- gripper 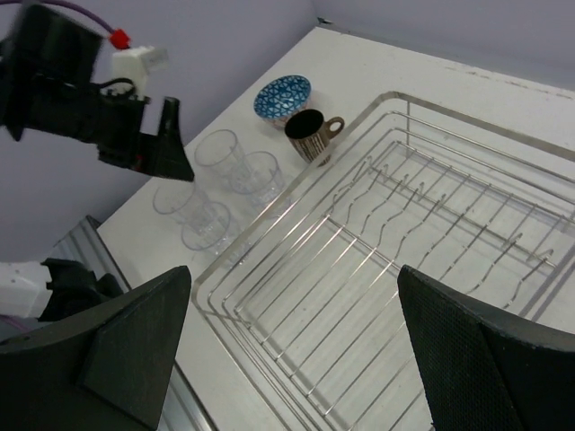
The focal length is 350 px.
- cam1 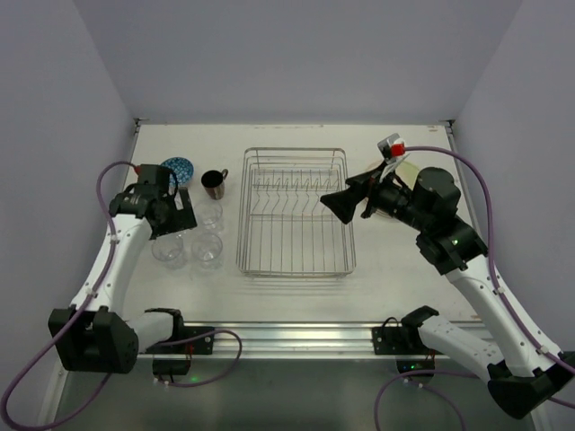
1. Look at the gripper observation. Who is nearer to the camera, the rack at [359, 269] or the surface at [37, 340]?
surface at [37, 340]
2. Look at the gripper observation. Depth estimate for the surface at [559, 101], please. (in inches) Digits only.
20.6
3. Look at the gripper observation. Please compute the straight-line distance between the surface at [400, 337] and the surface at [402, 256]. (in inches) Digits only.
4.3
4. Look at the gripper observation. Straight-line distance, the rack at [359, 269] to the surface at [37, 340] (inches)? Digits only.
17.9
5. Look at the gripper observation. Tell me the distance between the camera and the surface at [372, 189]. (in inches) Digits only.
22.0
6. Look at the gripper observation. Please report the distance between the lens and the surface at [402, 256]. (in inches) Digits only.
19.1
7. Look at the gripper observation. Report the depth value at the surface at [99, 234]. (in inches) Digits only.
29.1
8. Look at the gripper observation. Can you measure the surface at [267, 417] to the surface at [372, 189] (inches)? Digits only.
14.0
